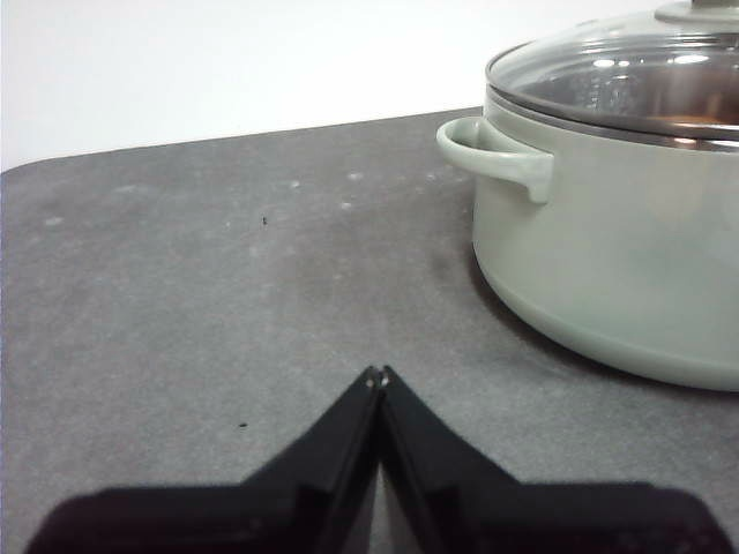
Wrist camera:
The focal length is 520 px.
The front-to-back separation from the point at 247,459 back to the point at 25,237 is twenty-three centimetres.
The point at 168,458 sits twenty-seven centimetres from the camera.
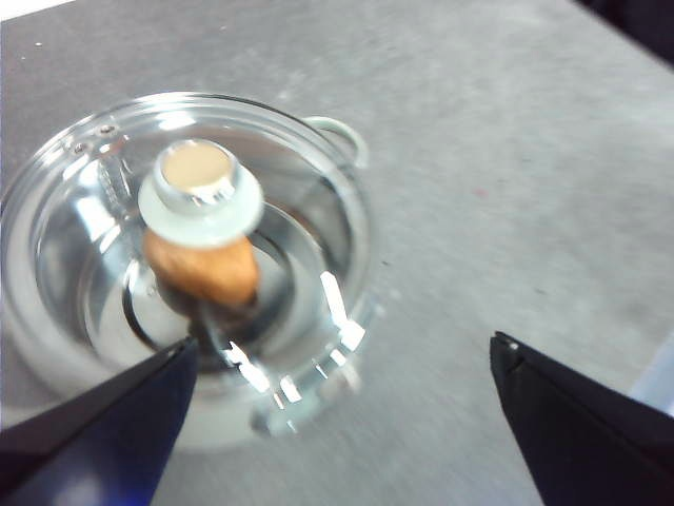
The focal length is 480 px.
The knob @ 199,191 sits twenty-six centimetres from the camera.
